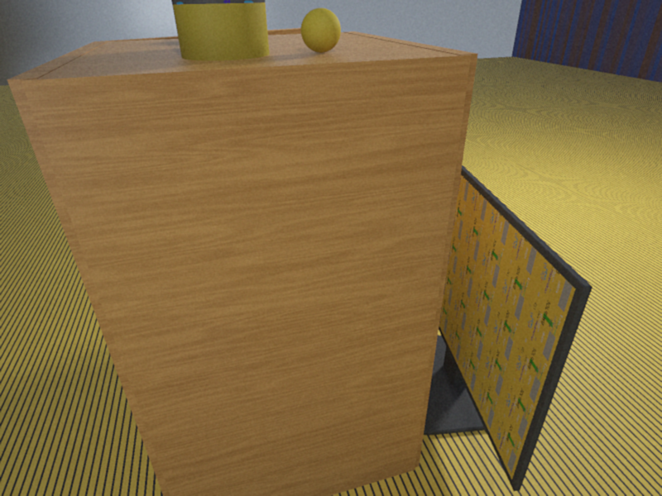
Q1. Distance from camera to the spot at (409, 438): does it exceed 90 centimeters?
A1. nope

Q2. Can you estimate how far the ball at pixel (320, 30) is from the monitor at pixel (501, 329)? (Unit: cm) Round it.
A2. 40

Q3. From this vantage point, how far off is the ball at pixel (320, 30)? (Unit: cm) Round it.
A3. 36

Q4. how much behind the spot at (87, 68) is the spot at (228, 295)
(Unit: cm) Round it.
A4. 8

Q5. Find the depth of the monitor at pixel (501, 329). (Unit: cm) Round it.
A5. 53

Q6. What's the distance from my viewpoint to the spot at (112, 52)? (Unit: cm) Round it.
A6. 42

